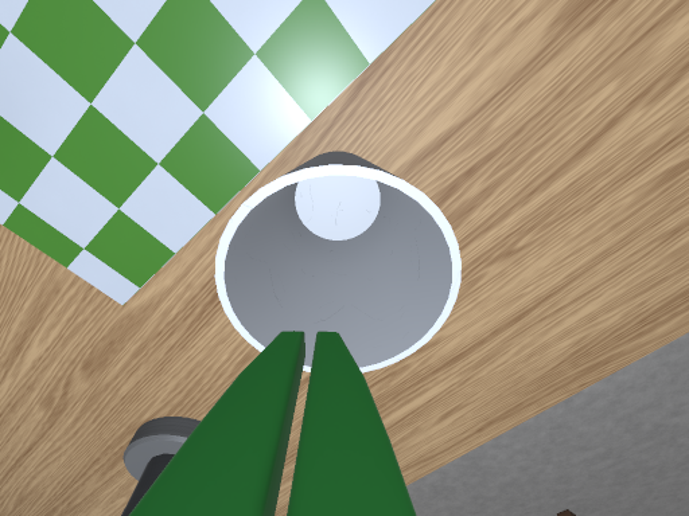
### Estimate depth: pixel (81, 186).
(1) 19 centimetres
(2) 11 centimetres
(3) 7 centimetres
(1)

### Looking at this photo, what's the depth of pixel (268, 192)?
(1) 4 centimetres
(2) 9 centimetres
(2)

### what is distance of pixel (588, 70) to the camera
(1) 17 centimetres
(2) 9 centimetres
(1)

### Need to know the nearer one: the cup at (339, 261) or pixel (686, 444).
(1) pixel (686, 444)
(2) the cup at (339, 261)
(2)

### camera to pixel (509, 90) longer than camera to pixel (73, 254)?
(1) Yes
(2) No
(2)

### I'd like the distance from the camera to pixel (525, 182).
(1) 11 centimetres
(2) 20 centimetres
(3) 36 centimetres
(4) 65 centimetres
(2)

